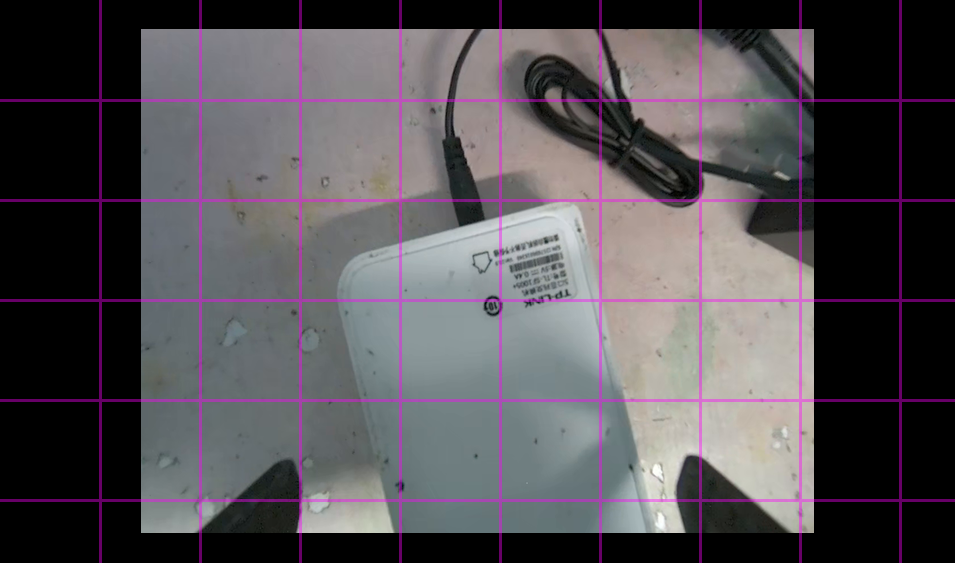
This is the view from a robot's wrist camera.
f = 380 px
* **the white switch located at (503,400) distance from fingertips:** 2 centimetres
